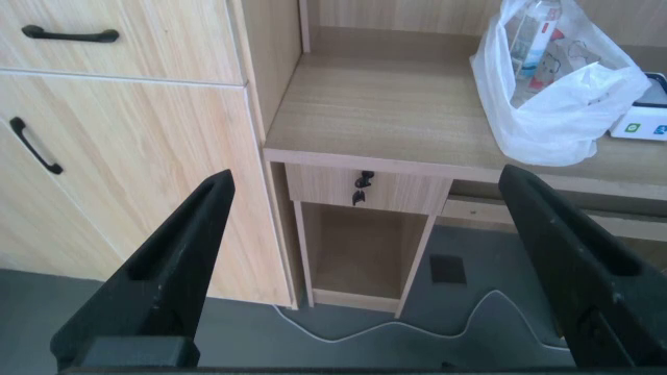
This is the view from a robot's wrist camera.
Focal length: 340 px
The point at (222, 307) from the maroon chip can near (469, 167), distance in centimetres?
No maroon chip can in view
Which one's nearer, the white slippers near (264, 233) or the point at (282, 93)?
Not in the image
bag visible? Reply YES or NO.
YES
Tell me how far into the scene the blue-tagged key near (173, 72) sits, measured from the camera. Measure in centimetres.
Not in frame
